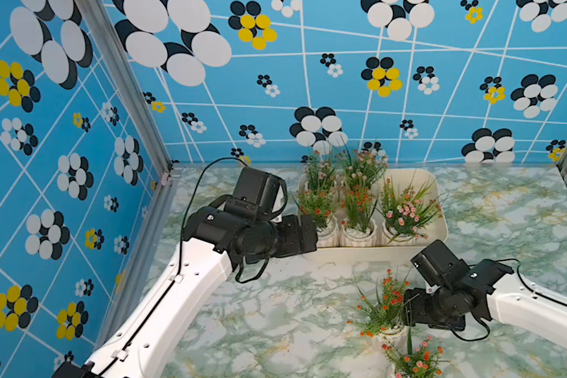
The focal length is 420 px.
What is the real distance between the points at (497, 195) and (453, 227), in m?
0.18
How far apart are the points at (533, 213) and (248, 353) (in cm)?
80.6
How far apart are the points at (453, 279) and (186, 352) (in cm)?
58.5
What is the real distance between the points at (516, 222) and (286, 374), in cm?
69.0
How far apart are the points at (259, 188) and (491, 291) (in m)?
0.36
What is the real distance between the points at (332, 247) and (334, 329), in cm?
19.0
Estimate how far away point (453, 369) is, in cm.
86.2
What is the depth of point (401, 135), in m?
1.20
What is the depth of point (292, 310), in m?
0.95
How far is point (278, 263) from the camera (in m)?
1.03
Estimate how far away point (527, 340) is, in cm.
90.0
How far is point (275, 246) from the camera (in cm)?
67.4
